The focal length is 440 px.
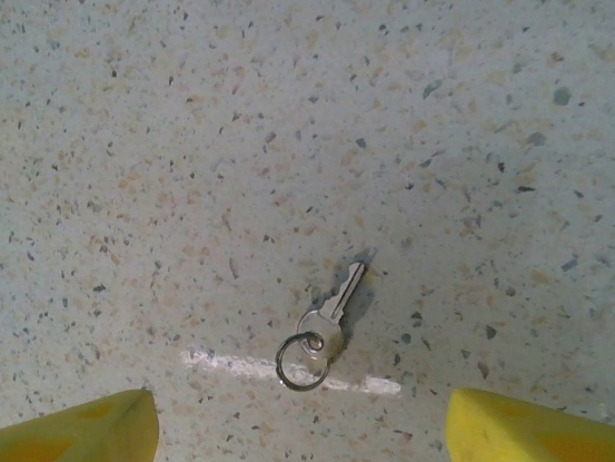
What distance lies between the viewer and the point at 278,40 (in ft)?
0.40

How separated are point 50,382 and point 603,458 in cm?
17.6

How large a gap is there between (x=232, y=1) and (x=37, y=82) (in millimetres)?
79

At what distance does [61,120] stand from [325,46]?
9.6 cm

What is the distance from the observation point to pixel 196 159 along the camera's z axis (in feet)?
0.44

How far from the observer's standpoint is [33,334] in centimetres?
16.3

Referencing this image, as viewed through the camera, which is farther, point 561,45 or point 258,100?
point 258,100

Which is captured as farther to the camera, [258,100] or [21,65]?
[21,65]

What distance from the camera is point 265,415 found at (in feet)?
0.44

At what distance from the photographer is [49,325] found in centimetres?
16.0

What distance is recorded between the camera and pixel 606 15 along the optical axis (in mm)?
97

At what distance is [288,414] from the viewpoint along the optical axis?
0.427ft

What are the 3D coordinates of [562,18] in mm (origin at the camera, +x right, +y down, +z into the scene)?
(57, -47, 100)

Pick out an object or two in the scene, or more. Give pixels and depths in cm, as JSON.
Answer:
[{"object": "key", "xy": [321, 328], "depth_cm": 12.4}, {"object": "beige table", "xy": [159, 111], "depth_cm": 13.6}]

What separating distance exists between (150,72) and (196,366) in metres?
0.09

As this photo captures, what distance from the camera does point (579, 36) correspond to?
9.9cm

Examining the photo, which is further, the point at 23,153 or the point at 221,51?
the point at 23,153

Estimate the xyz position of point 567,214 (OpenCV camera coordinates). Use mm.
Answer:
(60, -4, 102)
